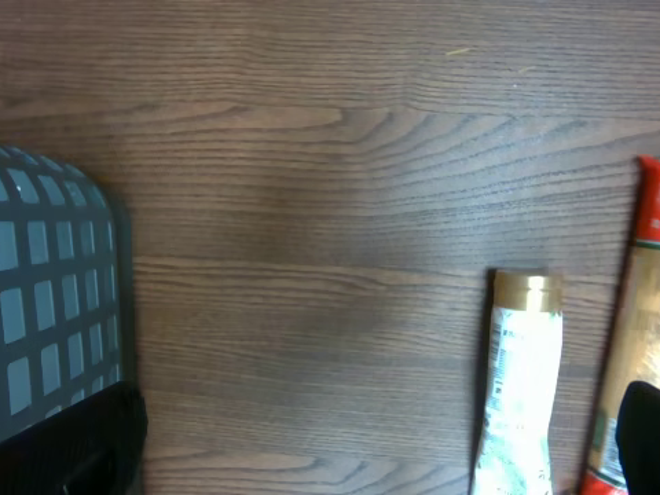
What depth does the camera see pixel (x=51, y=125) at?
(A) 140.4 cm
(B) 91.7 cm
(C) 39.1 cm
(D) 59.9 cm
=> C
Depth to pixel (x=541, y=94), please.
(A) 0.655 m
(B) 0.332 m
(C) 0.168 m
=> B
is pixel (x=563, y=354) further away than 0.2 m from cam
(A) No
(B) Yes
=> B
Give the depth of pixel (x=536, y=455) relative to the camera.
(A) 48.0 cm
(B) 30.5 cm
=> B
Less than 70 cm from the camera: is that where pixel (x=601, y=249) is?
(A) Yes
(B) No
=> A
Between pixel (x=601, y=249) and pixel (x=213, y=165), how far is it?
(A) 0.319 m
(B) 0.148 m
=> A
